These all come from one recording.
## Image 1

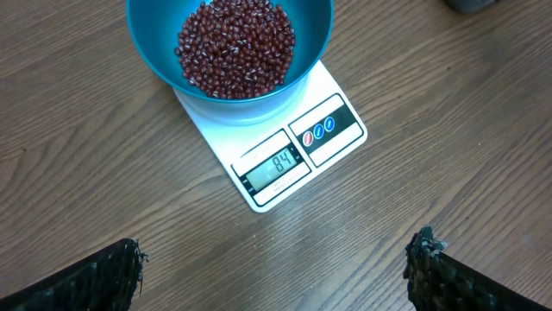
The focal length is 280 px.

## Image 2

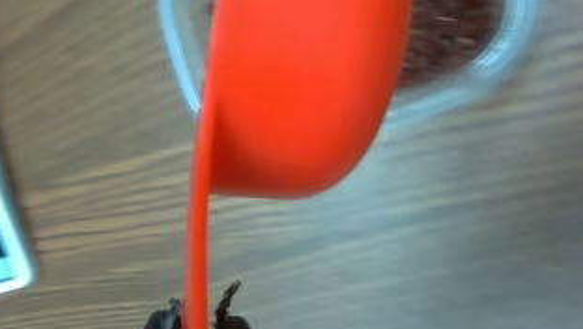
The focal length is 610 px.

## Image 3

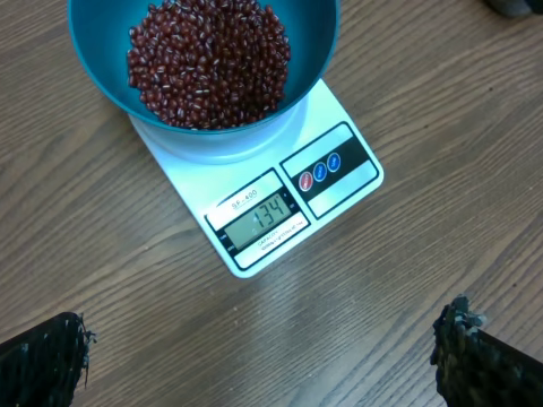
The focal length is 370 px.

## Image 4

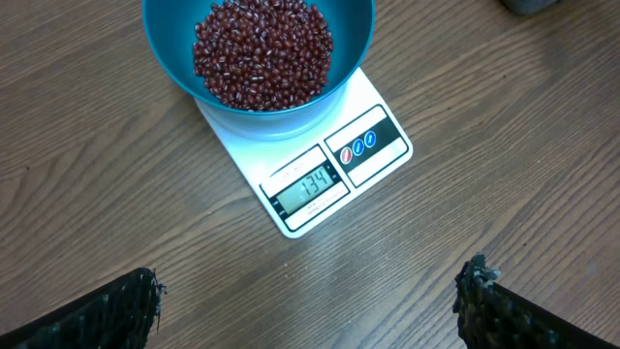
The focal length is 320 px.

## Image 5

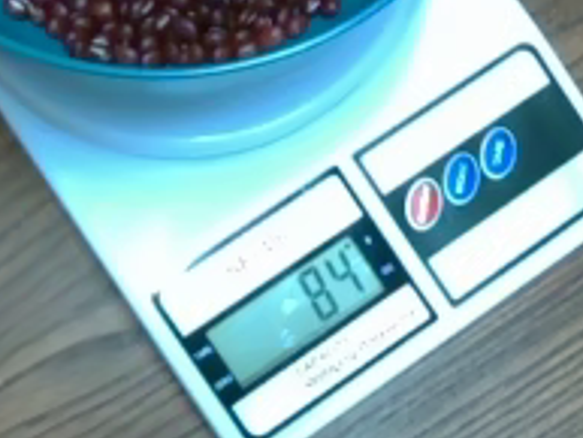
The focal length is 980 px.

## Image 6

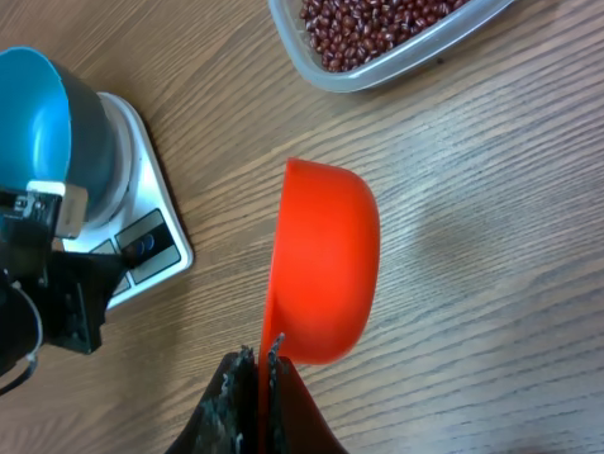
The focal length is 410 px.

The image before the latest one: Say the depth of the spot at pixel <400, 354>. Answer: 0.29 m
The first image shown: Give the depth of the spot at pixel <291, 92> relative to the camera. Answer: 0.28 m
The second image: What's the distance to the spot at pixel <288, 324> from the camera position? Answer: 0.37 m
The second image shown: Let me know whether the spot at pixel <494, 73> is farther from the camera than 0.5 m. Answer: No
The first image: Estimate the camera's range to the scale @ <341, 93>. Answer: 0.31 m
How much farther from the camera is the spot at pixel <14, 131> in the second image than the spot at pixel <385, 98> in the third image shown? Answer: 0.07 m
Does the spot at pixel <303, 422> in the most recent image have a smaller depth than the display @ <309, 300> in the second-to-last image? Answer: Yes
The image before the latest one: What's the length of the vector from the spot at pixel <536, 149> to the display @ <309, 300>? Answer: 0.08 m
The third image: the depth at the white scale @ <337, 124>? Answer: 0.31 m
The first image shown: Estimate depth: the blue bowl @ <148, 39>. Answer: 0.23 m
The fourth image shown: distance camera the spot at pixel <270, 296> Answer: 0.29 m
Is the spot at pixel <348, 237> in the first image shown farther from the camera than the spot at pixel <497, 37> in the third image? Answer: No
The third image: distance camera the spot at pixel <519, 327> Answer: 0.31 m
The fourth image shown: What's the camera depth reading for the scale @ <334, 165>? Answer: 0.30 m
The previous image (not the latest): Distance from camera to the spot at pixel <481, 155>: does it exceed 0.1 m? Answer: Yes
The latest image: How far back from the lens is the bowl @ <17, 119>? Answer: 0.40 m
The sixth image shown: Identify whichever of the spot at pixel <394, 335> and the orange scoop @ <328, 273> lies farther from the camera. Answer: The spot at pixel <394, 335>
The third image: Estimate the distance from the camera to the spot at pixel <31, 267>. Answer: 0.29 m
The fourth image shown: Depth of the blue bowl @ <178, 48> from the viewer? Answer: 0.25 m
